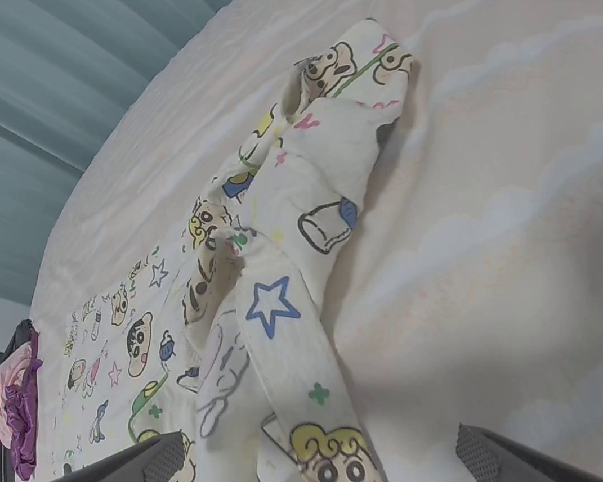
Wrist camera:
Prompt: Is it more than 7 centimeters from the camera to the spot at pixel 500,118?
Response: Yes

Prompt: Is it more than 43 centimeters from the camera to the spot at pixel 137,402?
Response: No

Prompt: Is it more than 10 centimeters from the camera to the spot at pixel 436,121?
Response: Yes

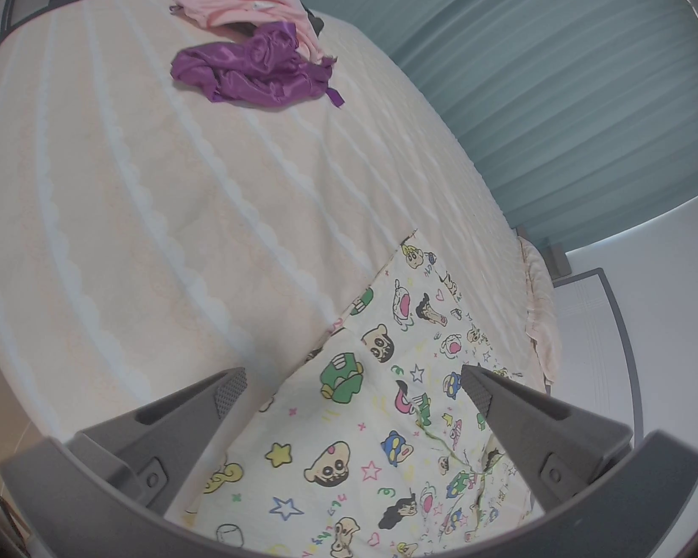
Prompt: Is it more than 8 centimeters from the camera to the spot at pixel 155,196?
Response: Yes

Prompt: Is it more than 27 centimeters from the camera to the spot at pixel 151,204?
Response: No

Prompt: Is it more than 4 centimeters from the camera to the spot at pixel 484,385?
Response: Yes

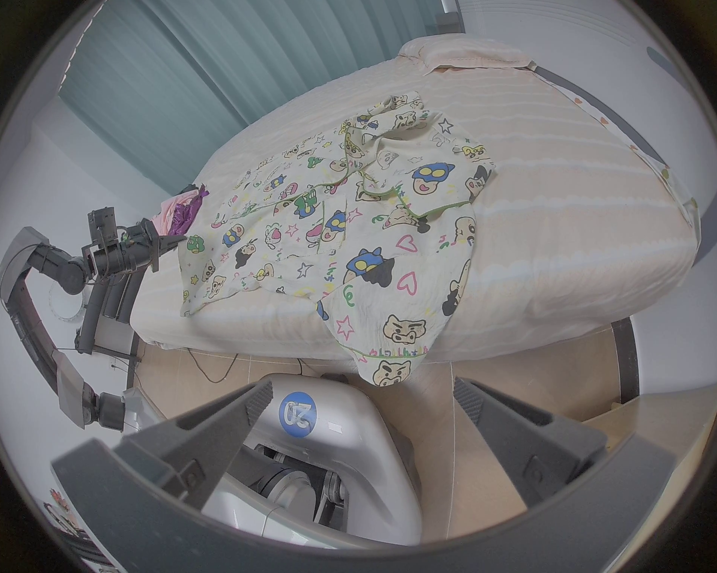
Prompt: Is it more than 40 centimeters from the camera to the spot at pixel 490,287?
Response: No

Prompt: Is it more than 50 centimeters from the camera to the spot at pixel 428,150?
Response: No

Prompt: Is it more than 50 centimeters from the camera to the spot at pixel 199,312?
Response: No

